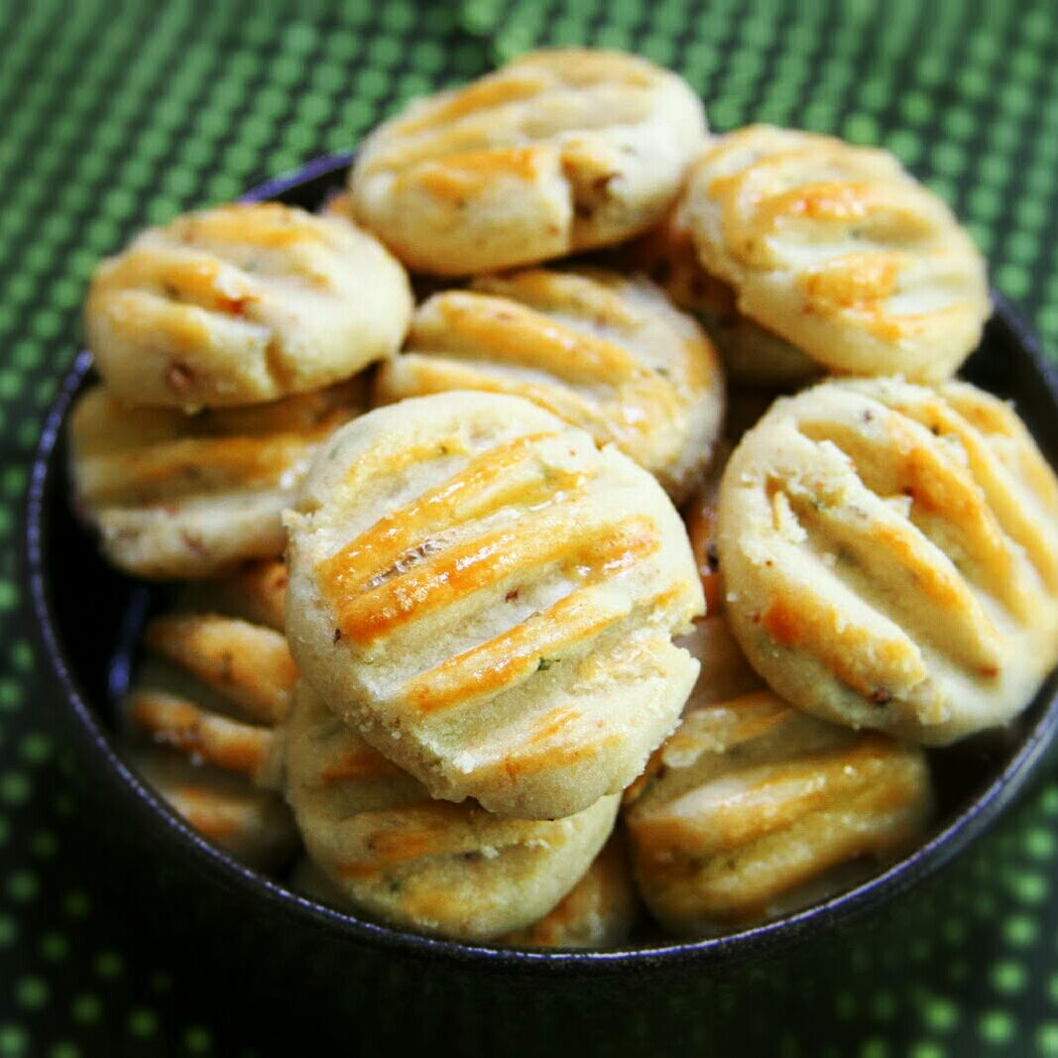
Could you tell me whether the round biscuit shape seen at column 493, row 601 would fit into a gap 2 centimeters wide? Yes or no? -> no
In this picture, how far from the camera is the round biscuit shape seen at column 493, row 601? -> roughly 22 centimeters
